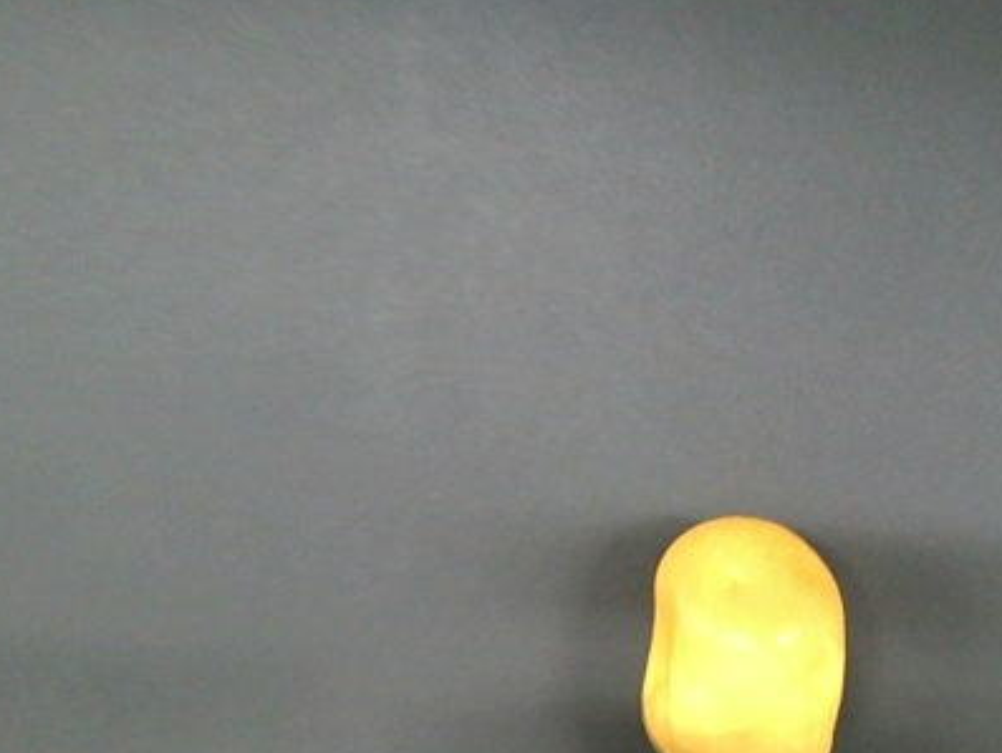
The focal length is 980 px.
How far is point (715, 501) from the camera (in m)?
0.332
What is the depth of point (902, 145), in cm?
31.4
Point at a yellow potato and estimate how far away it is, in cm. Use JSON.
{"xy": [748, 648], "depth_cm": 28.3}
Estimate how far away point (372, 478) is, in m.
0.333
